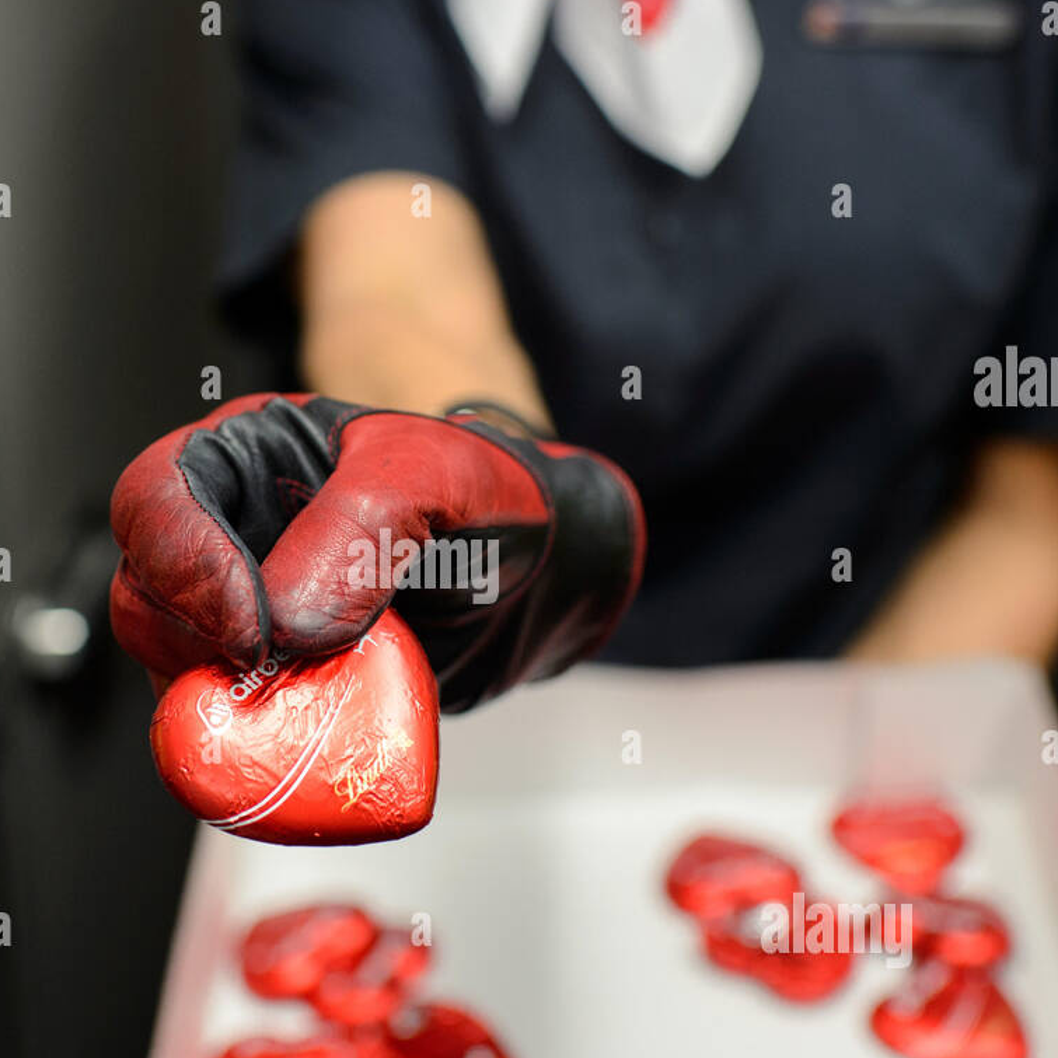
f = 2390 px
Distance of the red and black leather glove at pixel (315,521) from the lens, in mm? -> 468 millimetres.
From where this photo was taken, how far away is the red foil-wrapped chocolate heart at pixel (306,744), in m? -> 0.461 metres.
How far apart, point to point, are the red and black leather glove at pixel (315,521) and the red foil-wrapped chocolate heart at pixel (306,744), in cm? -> 4.4 centimetres.
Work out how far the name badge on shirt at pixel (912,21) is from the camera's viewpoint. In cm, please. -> 72.5 centimetres.
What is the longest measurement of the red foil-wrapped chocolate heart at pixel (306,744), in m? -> 0.054 metres.
